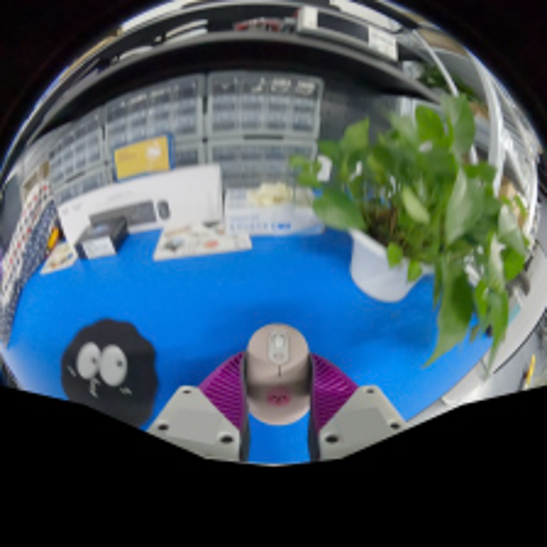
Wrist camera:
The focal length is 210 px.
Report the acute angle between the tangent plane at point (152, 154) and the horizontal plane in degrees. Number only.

89

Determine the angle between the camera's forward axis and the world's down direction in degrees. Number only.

48

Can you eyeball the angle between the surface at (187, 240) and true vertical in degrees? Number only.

89

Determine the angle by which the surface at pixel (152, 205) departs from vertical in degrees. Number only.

1

